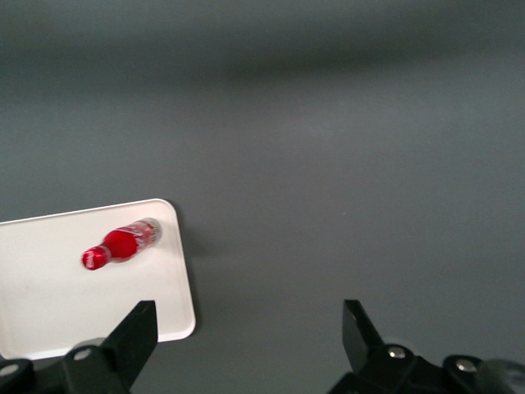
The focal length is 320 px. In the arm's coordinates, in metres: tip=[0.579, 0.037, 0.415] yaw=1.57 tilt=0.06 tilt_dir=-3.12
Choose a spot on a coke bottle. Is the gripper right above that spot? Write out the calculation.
Coke bottle: pixel (123, 243)
Spot straight below the gripper: (262, 211)
Error right in the picture ≈ -0.202 m
Error up in the picture ≈ -0.030 m
Picture right, in the arm's axes = (cos(yaw), sin(yaw)) = (cos(1.57), sin(1.57)) = (0.001, 1.000)
Picture up, in the arm's axes = (-sin(yaw), cos(yaw)) = (-1.000, 0.001)
Move = error right × picture right + error up × picture up = -0.202 × (0.001, 1.000) + (-0.030) × (-1.000, 0.001) = (0.030, -0.202) m
Target = tip + move = (0.579, 0.037) + (0.030, -0.202) = (0.609, -0.165) m
Length of the move = √(0.030² + (-0.202)²) = 0.204 m
Lined up (within 0.02 m)? 0.204 ≥ 0.02, so no
